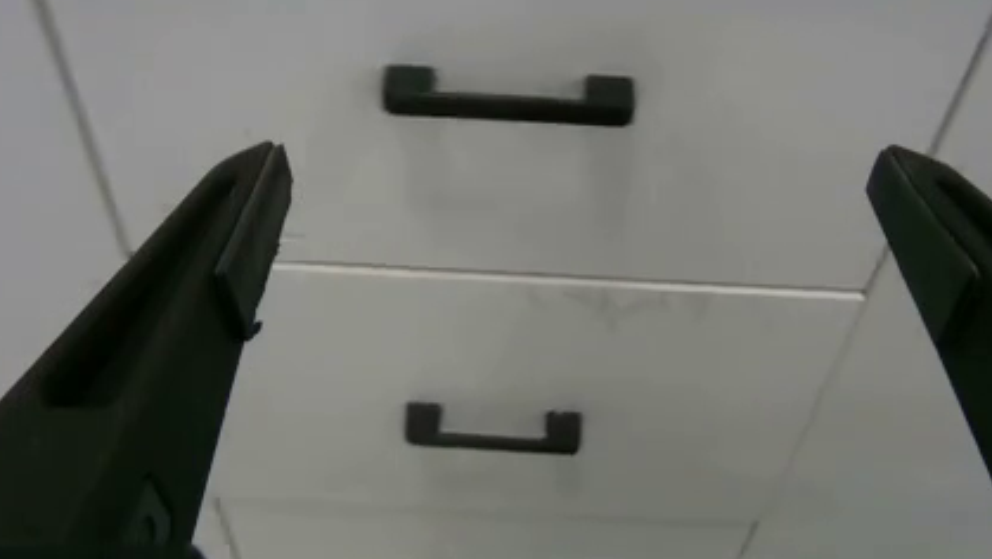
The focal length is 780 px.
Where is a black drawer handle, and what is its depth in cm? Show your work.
Position in the image: (507, 107)
Endpoints: (381, 89), (634, 102)
Size in pixels = sqrt((634 - 381)^2 + (102 - 89)^2) = 253 px
True size: about 9.6 cm
Depth = focal length * true size / size in pixels = 780 * 9.6 / 253 = 29.6 cm
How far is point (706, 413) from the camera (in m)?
0.440
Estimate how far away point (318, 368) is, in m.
0.415
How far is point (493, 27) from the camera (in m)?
0.297
